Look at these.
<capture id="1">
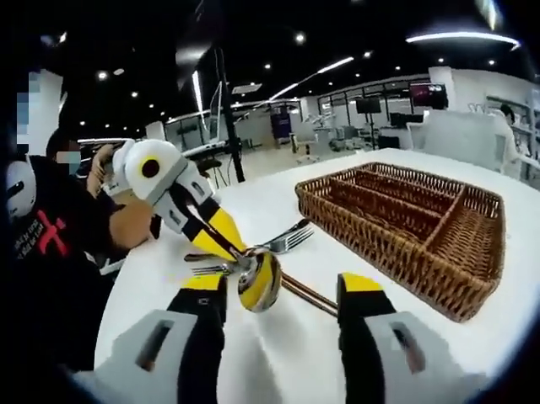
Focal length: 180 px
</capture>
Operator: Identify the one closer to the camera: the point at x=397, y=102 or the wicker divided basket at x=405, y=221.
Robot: Of the point at x=397, y=102 and the wicker divided basket at x=405, y=221, the shallower in depth is the wicker divided basket at x=405, y=221.
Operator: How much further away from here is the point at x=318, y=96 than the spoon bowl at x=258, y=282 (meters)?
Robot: Seen from the camera, the point at x=318, y=96 lies further off than the spoon bowl at x=258, y=282 by about 5.01 m.
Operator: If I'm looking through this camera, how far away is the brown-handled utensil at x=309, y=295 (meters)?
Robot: The z-distance from the camera to the brown-handled utensil at x=309, y=295 is 0.16 m.
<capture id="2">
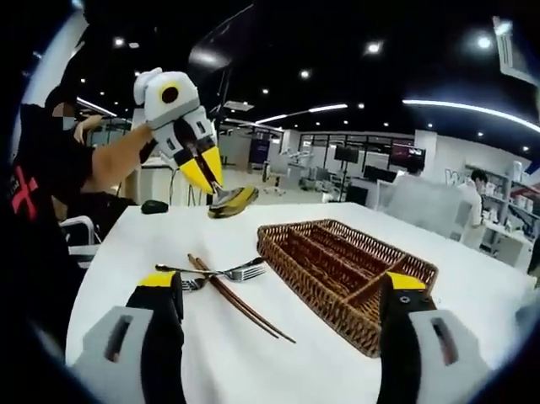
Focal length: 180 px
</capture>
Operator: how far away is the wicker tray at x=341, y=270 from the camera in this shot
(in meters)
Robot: Seen from the camera, the wicker tray at x=341, y=270 lies at a depth of 0.29 m.
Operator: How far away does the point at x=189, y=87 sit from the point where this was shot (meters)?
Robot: The distance between the lens and the point at x=189, y=87 is 0.17 m.
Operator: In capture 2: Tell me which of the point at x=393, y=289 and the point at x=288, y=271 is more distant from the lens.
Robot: Of the point at x=393, y=289 and the point at x=288, y=271, the one with the larger depth is the point at x=288, y=271.
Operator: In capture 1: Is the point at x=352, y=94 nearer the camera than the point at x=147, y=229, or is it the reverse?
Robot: Comparing the point at x=352, y=94 with the point at x=147, y=229, the nearer to the camera is the point at x=147, y=229.
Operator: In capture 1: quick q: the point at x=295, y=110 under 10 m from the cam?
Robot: yes
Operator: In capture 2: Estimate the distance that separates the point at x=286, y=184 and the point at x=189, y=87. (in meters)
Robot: As the crow flies, the point at x=286, y=184 to the point at x=189, y=87 is 4.69 m.
